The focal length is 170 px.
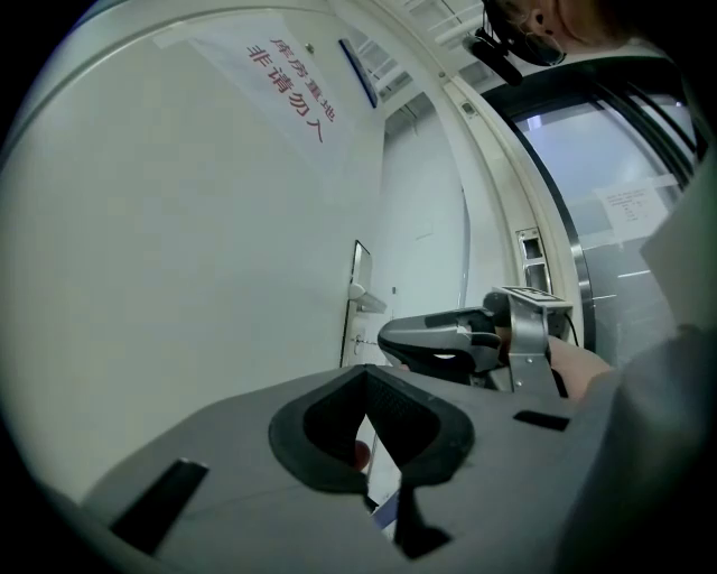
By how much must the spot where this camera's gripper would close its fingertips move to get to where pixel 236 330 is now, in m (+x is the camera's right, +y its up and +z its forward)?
(-0.121, 0.012, 0.022)

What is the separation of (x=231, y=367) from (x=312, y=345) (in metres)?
0.113

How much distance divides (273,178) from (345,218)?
15.9 cm

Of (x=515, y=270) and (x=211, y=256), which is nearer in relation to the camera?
(x=211, y=256)

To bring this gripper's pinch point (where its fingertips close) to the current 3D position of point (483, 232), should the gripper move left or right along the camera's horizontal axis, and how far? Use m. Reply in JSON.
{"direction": "right", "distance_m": 0.274}

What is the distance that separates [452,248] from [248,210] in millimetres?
702

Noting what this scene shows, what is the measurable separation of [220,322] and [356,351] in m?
0.249

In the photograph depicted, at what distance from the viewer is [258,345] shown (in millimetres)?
150

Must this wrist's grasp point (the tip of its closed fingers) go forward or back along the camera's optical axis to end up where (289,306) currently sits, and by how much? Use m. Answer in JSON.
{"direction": "forward", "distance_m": 0.080}

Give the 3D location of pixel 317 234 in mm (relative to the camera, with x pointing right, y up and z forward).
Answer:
(-63, 74, 235)

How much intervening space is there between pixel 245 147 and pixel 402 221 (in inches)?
32.88

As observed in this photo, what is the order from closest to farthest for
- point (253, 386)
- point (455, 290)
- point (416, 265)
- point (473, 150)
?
point (253, 386) < point (473, 150) < point (455, 290) < point (416, 265)

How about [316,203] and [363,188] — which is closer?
[316,203]

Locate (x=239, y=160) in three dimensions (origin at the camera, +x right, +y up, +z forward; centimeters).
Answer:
(-11.8, 12.1, 12.0)

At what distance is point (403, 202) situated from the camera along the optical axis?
892 mm

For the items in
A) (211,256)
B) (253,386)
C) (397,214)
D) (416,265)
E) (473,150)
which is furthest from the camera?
(397,214)

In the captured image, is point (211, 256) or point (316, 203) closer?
point (211, 256)

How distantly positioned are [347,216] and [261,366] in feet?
0.923

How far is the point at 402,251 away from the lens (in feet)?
2.645

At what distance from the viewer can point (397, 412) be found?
73 mm

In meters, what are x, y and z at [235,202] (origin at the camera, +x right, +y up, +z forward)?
(-0.115, 0.077, 0.126)

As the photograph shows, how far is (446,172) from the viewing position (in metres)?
0.746

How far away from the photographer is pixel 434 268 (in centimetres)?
67.4

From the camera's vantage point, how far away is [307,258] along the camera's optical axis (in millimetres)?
218

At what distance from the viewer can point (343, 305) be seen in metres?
0.298

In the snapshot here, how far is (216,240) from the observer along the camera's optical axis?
11.5 cm

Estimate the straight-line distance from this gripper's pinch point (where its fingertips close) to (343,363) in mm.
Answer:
201
